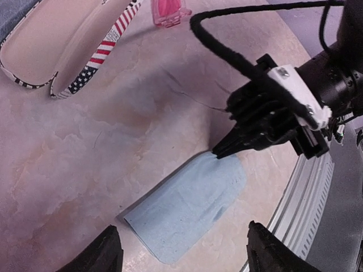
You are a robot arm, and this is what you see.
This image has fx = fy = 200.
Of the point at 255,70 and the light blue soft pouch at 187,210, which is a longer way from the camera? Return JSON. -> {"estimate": "light blue soft pouch at 187,210"}
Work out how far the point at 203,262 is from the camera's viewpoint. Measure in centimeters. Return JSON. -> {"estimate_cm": 17.5}
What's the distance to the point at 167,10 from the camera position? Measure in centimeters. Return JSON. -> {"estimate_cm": 22.7}
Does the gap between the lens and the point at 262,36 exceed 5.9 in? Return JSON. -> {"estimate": true}
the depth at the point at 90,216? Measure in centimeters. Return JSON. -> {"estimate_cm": 14.4}
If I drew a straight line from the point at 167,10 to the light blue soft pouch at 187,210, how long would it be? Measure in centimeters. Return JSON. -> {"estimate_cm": 24.1}
